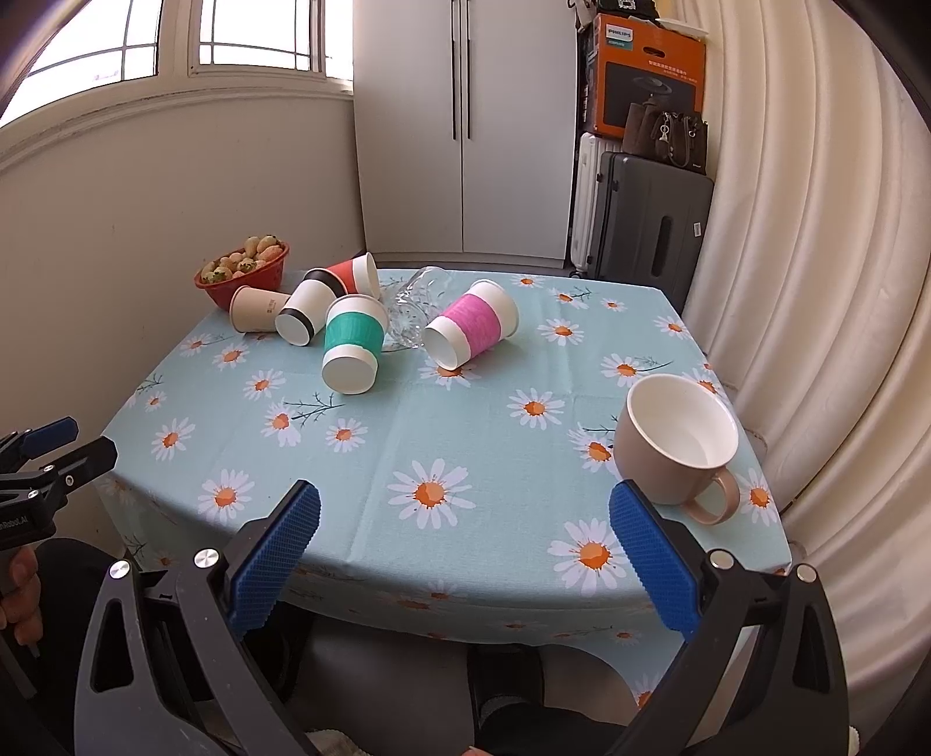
1. I need the width of the teal-sleeved cup. [cm] A rough figure will do.
6
2. Which is further off, the teal-sleeved cup or the beige mug at (677, 437)?
teal-sleeved cup
